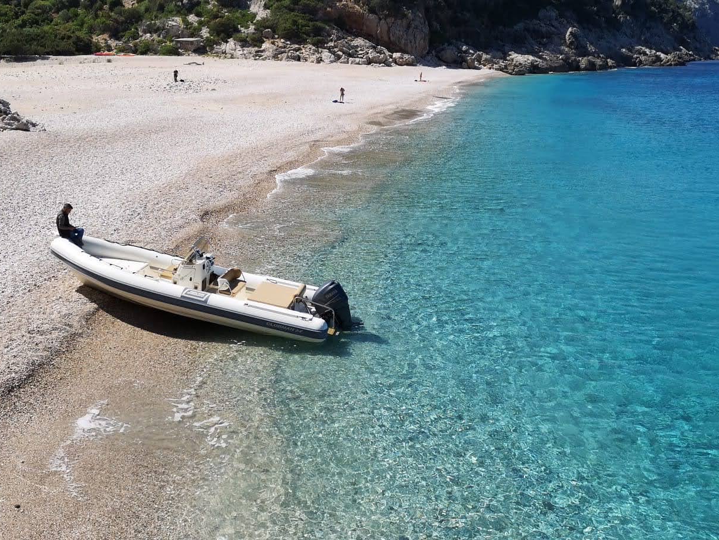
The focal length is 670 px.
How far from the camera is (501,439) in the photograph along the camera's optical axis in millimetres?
8082

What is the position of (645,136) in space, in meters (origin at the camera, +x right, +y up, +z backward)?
(12.86, 6.04, -31.35)

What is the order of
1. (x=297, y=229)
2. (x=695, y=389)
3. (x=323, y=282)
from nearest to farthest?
(x=695, y=389), (x=323, y=282), (x=297, y=229)

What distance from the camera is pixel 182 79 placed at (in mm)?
37747

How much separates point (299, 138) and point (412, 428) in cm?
1841

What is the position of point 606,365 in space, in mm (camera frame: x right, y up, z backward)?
(3573, -1379, -10020)

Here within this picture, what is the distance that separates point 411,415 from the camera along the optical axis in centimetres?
835

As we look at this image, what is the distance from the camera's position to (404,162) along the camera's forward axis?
22.5 meters

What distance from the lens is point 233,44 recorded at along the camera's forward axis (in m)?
55.6

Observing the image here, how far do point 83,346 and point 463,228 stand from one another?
30.5 ft

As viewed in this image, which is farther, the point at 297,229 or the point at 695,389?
the point at 297,229

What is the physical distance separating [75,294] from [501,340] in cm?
675

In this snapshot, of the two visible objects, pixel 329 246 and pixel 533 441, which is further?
pixel 329 246

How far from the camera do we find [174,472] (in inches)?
272

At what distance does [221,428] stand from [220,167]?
1279cm

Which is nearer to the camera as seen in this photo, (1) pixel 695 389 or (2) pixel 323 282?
(1) pixel 695 389

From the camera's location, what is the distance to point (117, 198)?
592 inches

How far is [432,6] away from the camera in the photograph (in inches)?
2743

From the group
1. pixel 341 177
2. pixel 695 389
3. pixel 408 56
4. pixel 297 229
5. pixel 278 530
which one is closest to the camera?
pixel 278 530

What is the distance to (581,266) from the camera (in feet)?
45.6

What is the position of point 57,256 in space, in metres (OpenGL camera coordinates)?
(-4.87, 0.21, -10.36)

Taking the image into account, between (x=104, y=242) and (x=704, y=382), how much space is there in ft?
30.7

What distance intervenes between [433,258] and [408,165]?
9.06 m
